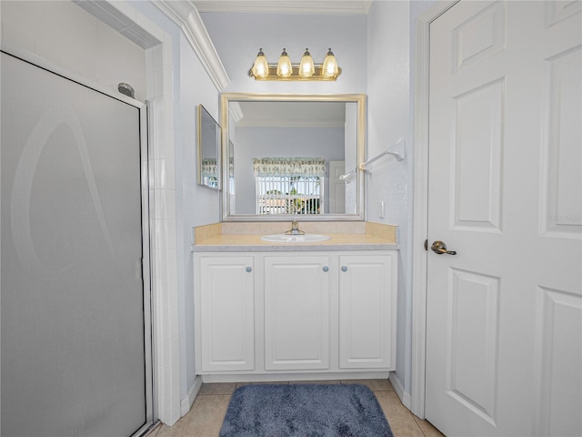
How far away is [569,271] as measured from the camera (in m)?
0.90

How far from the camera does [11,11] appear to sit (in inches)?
52.4

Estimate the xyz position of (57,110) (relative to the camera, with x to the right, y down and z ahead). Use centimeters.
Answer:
(-87, -40, 104)

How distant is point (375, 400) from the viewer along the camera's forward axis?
5.20ft

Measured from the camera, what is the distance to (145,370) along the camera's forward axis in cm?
144

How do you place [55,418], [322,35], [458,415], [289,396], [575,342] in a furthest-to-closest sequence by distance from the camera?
[322,35] → [289,396] → [458,415] → [55,418] → [575,342]

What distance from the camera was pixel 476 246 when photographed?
3.87 ft

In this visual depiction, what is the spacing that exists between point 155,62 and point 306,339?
166cm

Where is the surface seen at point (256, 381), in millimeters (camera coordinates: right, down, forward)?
(-211, 1010, 1742)

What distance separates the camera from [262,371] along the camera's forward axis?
166 cm

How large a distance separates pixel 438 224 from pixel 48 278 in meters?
1.64

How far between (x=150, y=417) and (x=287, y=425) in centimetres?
71

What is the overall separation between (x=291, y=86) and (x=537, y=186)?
1.73m

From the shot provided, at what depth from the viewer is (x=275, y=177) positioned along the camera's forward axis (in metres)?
2.22

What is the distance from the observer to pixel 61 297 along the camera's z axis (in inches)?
42.8

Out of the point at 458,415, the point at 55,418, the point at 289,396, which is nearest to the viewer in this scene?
the point at 55,418

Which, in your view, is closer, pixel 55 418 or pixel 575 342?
pixel 575 342

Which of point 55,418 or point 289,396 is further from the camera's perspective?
point 289,396

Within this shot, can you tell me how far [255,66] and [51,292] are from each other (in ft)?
6.07

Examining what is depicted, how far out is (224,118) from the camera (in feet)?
7.12

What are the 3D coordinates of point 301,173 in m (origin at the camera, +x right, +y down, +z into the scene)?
(0.08, -0.36, 2.22)

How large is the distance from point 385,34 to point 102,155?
177cm
